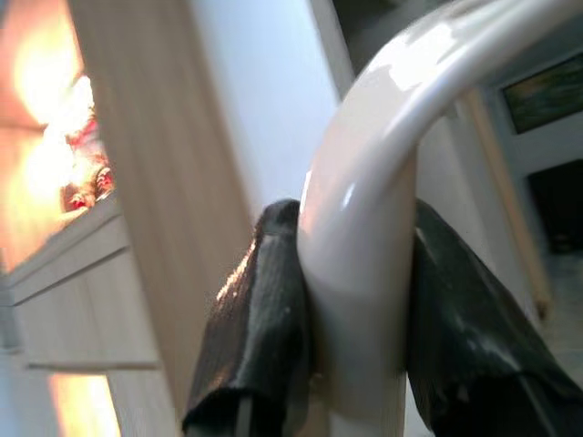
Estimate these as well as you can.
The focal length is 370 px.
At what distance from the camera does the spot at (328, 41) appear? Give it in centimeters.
The camera is 102.1 cm from the spot at (328, 41).
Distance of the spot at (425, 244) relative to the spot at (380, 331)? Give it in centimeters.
My estimate is 1.8 cm.
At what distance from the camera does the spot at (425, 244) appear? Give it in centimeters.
I'd estimate 6.8 cm.
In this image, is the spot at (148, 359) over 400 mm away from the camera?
yes
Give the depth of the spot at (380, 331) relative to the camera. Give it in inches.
It's roughly 2.6 in from the lens.
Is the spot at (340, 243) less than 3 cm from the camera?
no
